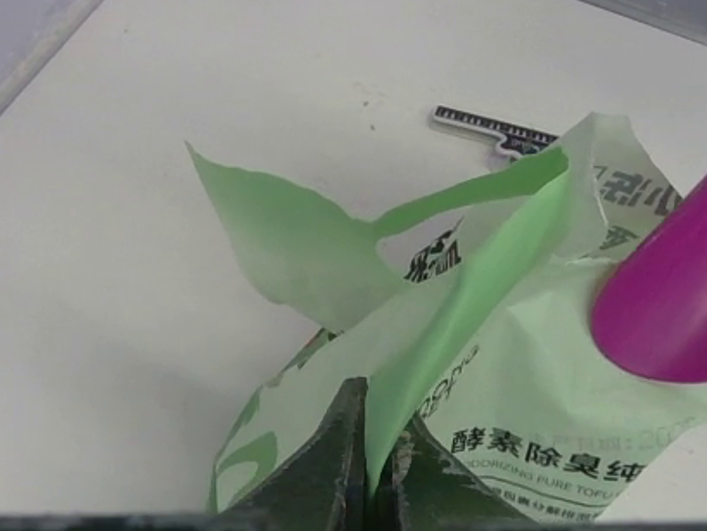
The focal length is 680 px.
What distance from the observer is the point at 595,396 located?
0.597ft

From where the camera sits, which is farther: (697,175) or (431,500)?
(697,175)

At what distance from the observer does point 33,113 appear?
1.711 ft

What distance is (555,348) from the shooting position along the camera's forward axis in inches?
6.79

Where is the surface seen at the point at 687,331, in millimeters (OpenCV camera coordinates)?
(93, 18, 182)

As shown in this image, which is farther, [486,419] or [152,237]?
[152,237]

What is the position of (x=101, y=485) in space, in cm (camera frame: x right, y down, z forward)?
(-14.9, 13.0, 39.6)

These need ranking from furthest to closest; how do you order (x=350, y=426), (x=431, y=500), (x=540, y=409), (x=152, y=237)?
(x=152, y=237), (x=540, y=409), (x=350, y=426), (x=431, y=500)

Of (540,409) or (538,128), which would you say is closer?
(540,409)

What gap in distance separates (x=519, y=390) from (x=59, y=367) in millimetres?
343

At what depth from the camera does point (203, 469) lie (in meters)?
0.399

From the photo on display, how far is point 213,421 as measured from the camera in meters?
0.413

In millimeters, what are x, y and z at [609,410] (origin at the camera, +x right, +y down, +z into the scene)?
(72, 41, 184)

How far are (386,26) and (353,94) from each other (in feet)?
0.251

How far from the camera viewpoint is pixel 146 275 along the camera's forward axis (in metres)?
0.459

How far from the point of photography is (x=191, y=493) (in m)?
0.393

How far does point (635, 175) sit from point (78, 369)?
14.11 inches

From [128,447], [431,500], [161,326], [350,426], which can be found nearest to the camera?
[431,500]

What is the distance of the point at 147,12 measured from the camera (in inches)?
22.42

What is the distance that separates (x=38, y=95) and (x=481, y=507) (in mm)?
541

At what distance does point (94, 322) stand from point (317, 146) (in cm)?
20.0

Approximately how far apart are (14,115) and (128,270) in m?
0.166

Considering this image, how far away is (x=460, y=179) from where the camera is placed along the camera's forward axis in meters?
0.493
